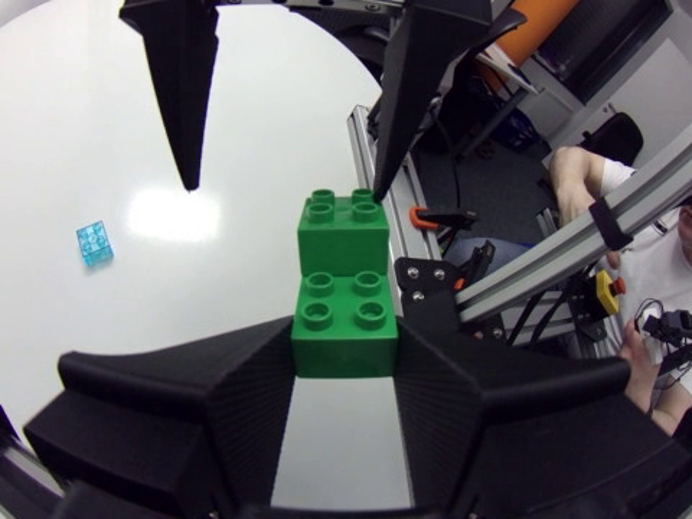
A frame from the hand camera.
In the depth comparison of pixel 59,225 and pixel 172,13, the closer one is pixel 172,13.
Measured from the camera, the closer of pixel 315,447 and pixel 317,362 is pixel 317,362.
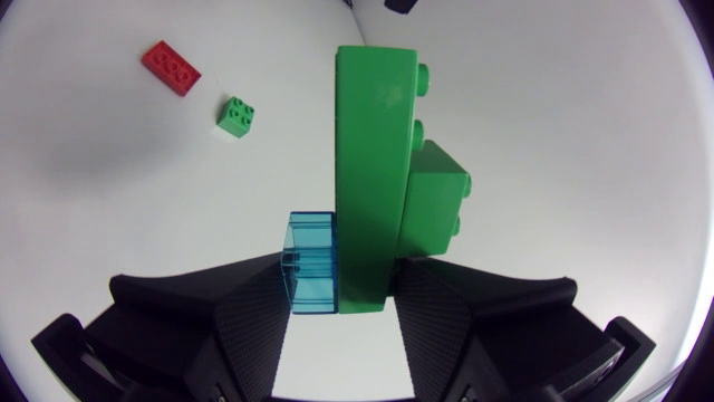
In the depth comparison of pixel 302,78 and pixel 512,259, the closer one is pixel 302,78.
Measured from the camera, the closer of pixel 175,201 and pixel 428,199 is pixel 428,199.
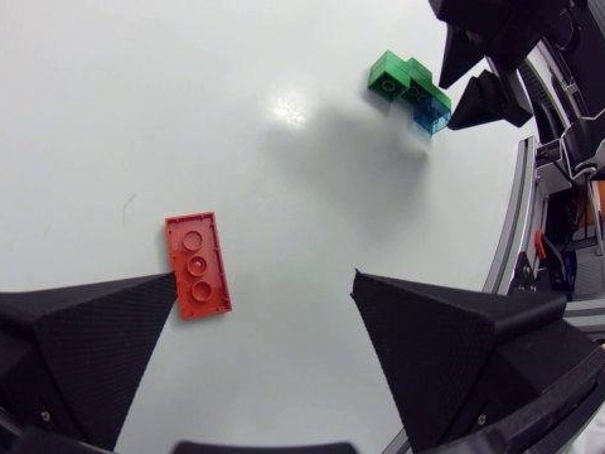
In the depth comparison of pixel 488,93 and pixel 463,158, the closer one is pixel 488,93.
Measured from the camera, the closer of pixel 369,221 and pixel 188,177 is pixel 188,177.
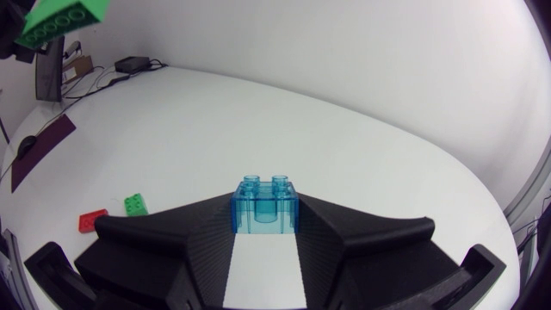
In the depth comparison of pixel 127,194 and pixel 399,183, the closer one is pixel 127,194.
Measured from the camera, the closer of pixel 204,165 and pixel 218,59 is pixel 204,165.
